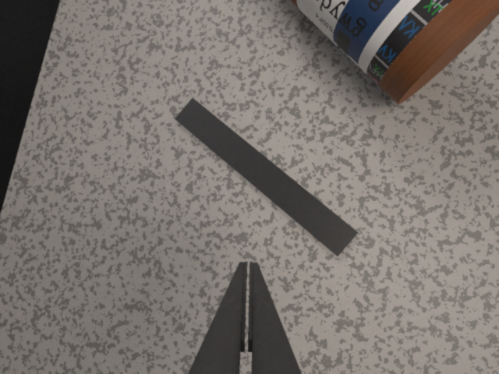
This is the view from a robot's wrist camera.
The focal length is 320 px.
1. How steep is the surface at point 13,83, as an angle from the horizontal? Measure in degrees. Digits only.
90
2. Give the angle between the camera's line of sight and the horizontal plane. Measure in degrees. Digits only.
78
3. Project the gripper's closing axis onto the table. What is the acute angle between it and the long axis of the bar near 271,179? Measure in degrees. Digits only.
39
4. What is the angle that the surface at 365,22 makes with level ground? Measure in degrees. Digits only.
54
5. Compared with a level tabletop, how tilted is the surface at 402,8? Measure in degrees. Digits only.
28
